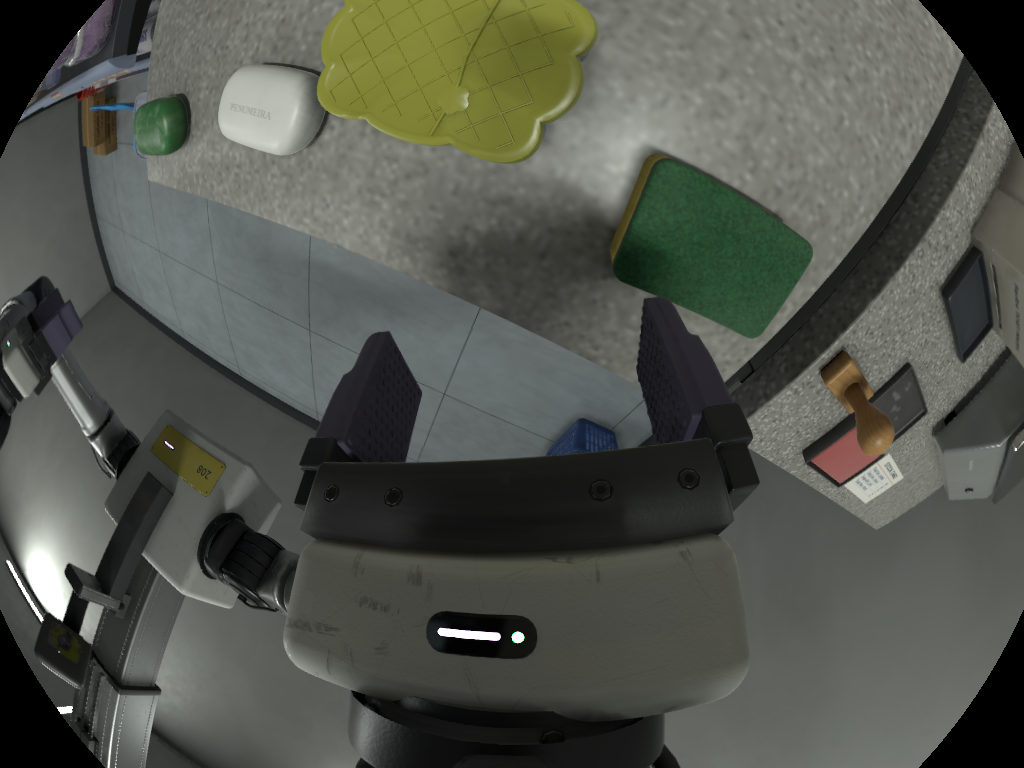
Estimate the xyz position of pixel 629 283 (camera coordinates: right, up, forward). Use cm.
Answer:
(5.7, 4.8, 15.1)

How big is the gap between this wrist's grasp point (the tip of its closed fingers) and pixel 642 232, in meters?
0.077

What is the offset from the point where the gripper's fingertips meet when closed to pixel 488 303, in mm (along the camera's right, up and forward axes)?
(-18, 39, 83)

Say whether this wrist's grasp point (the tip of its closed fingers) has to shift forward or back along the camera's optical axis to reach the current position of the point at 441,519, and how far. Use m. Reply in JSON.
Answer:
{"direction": "back", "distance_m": 0.069}

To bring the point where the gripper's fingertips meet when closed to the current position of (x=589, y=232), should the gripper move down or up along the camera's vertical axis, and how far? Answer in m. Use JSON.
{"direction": "up", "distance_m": 0.069}

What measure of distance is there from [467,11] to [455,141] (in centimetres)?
5.7

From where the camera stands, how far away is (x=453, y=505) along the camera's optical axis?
2.51 inches

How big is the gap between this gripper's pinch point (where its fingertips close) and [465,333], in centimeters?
125.4

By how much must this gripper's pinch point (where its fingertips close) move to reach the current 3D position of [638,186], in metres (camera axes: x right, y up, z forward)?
(0.057, 0.080, 0.002)

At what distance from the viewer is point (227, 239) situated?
1.193 m

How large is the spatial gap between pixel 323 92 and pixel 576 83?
0.359ft

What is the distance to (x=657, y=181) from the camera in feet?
0.375

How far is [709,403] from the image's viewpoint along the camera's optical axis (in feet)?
0.246

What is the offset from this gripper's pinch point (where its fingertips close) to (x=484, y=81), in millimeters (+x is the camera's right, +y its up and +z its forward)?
(-13, 99, -41)

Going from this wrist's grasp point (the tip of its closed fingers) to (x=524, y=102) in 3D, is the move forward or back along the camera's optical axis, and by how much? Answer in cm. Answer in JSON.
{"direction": "back", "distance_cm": 3.7}

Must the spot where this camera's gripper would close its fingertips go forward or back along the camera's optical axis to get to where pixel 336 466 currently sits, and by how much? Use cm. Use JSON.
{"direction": "back", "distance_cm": 5.6}

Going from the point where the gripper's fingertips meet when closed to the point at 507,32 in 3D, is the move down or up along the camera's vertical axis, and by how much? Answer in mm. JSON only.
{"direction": "up", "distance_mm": 113}

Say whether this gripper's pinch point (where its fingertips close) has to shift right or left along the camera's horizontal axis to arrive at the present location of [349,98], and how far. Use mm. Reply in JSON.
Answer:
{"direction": "left", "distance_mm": 73}

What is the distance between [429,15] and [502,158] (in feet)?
0.236

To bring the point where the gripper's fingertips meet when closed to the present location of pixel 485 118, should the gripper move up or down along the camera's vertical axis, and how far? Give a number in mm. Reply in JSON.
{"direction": "up", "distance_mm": 88}
